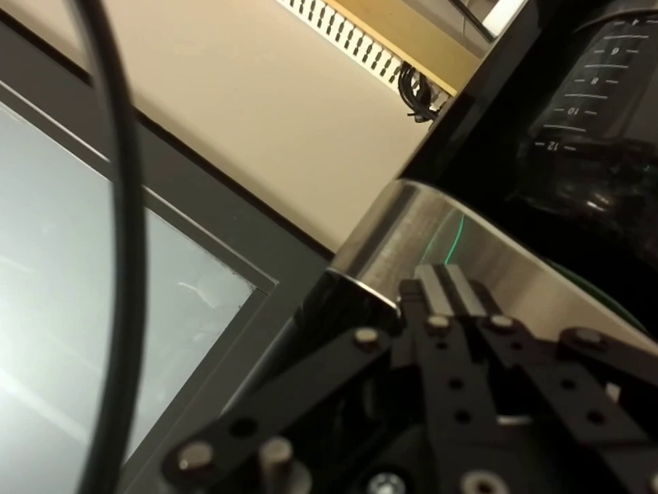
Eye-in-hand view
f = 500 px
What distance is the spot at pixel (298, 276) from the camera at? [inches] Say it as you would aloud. twenty-one inches
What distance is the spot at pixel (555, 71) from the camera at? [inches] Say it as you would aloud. nine inches
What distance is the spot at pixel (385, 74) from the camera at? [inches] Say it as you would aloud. twenty-two inches
